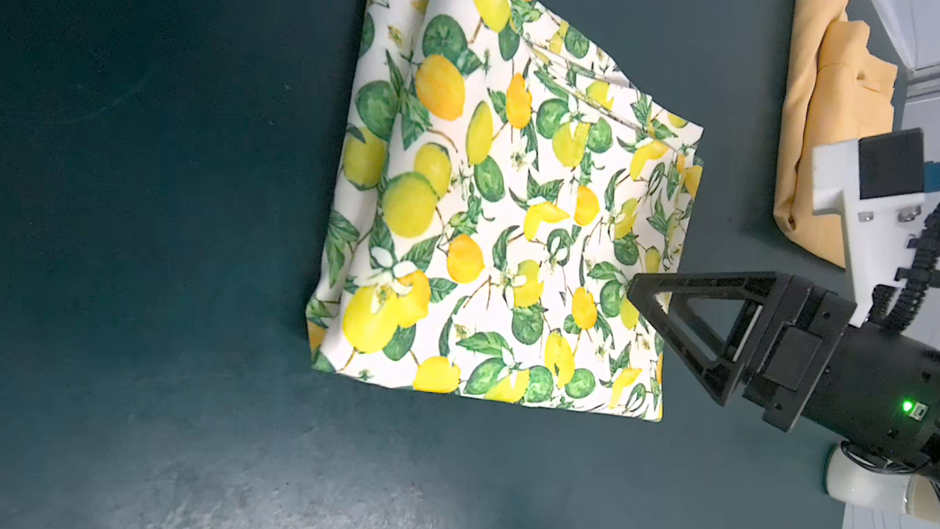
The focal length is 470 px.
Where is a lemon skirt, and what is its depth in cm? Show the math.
Position in the image: (517, 187)
Edge pixels: (478, 396), (544, 6)
Apparent span = sqrt((544 - 478)^2 + (396 - 6)^2) = 396 px
Physical span: about 18.4 cm
Depth = focal length * physical span / apparent span = 470 * 18.4 / 396 = 21.8 cm
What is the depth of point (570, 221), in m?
0.26
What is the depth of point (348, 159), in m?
0.18
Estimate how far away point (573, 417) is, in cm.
28.7
